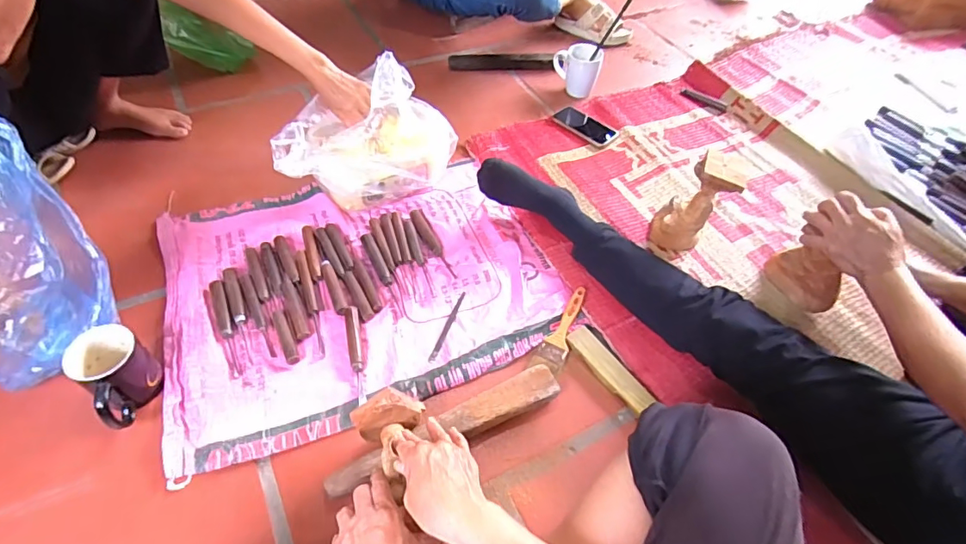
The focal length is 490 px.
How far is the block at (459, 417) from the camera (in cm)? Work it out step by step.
Opposite edges: (325, 492), (554, 377)
Actual span across the view ≈ 34.6 cm
Span in pixels = √((554 - 325)² + (492 - 377)²) = 256 px
Depth = focal length · actual span / span in pixels = 490 · 34.6 / 256 = 66.2 cm
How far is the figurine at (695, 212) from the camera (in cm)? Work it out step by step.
Opposite edges: (737, 158), (654, 252)
Actual span across the view ≈ 22.2 cm
Span in pixels = √((737 - 654)² + (252 - 158)²) = 125 px
Depth = focal length · actual span / span in pixels = 490 · 22.2 / 125 = 87.0 cm
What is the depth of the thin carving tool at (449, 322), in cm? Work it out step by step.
Opposite edges: (464, 292), (430, 361)
Actual span across the view ≈ 12.2 cm
Span in pixels = √((464 - 430)² + (361 - 292)²) = 77 px
Depth = focal length · actual span / span in pixels = 490 · 12.2 / 77 = 77.6 cm
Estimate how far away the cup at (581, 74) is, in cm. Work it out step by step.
Opposite edges: (578, 43), (578, 99)
Actual span across the view ≈ 13.8 cm
Span in pixels = 99 - 43 = 56 px
Depth = focal length · actual span / span in pixels = 490 · 13.8 / 56 = 120.8 cm
